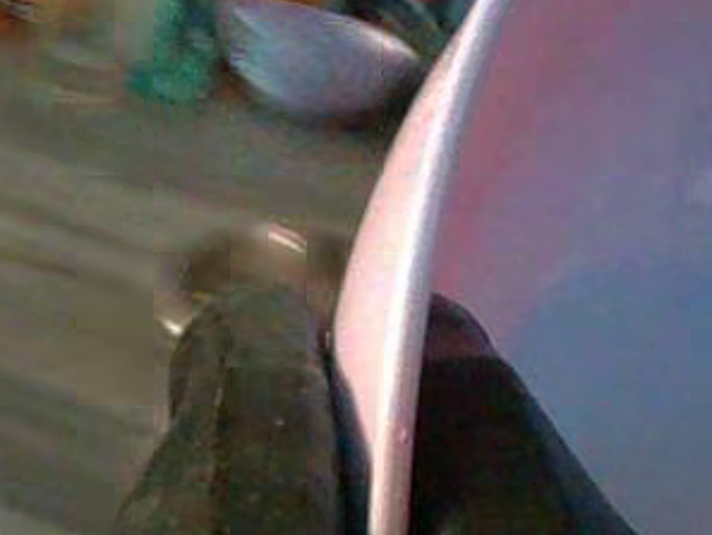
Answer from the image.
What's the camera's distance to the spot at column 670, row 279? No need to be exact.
The depth is 14 cm.
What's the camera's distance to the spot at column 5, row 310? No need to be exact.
The depth is 34 cm.
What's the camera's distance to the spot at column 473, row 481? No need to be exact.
The depth is 6 cm.
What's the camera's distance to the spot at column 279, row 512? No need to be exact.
The depth is 6 cm.
